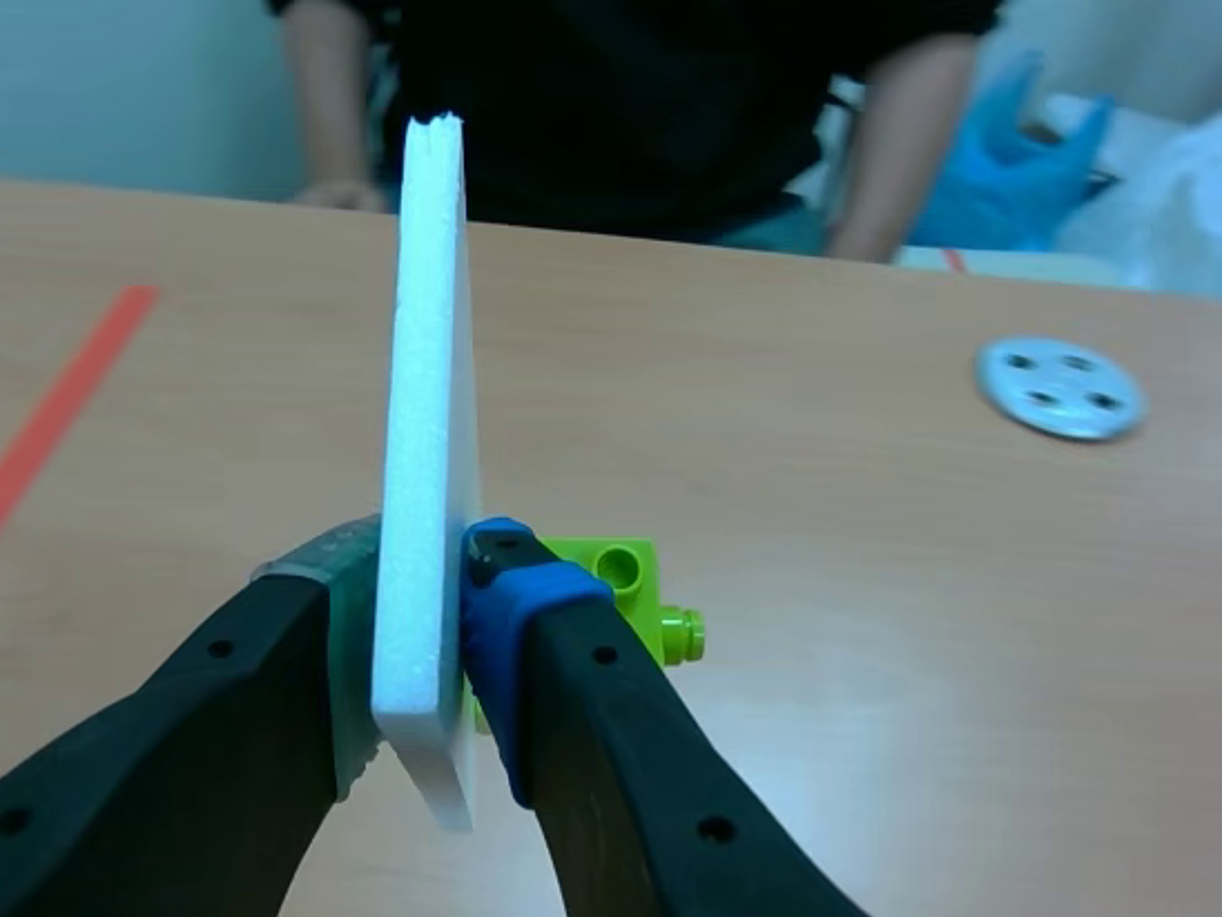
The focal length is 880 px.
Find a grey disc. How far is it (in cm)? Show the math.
Position in the image: (1060, 387)
Opposite edges: (976, 364), (1145, 414)
Size in the image = sqrt((1145 - 976)**2 + (414 - 364)**2) = 176 px
Physical size ~ 8.7 cm
Distance = focal length * physical size / size in the image = 880 * 8.7 / 176 = 43.5 cm
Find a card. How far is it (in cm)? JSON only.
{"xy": [424, 447], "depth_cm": 10.2}
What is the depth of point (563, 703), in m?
0.086
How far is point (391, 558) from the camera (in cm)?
9.5
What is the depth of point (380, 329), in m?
0.465
